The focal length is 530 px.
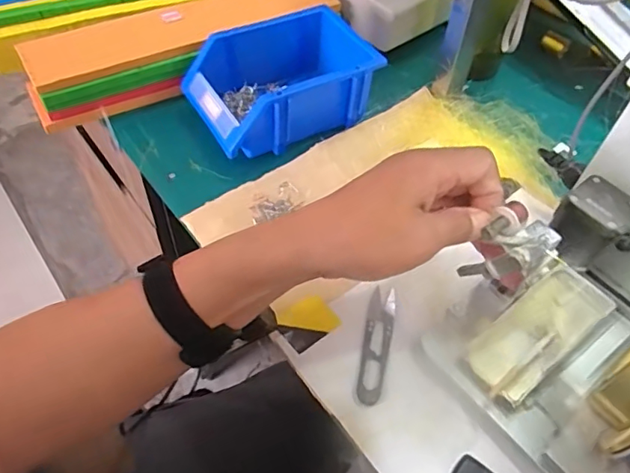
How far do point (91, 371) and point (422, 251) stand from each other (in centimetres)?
20.9

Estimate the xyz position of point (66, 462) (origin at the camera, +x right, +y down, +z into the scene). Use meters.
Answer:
(-0.225, 0.205, 0.478)

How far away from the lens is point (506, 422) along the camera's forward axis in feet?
1.222

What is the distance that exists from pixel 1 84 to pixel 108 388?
2059 millimetres

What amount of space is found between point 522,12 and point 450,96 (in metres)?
0.114

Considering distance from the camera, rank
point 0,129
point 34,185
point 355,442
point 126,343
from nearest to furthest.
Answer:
point 126,343
point 355,442
point 34,185
point 0,129

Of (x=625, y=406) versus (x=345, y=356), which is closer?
(x=625, y=406)

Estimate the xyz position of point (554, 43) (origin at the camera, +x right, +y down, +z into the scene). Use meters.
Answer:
(0.311, -0.250, 0.686)

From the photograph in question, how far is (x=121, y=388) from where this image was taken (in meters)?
0.321

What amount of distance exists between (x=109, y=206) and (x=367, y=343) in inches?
48.73

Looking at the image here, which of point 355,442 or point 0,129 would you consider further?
point 0,129

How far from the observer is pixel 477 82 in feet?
2.131

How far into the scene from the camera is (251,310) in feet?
1.111

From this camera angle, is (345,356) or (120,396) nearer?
(120,396)

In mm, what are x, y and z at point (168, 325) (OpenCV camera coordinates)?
(-89, 54, 321)

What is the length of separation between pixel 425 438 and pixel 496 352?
0.084 metres

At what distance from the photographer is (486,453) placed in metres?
0.376

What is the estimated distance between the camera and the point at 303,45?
0.603m

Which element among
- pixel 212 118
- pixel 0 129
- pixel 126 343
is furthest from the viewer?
pixel 0 129

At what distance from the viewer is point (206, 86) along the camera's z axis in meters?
0.558

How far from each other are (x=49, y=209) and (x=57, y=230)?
77 millimetres

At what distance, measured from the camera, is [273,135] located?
53.6cm

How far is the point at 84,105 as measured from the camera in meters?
0.564
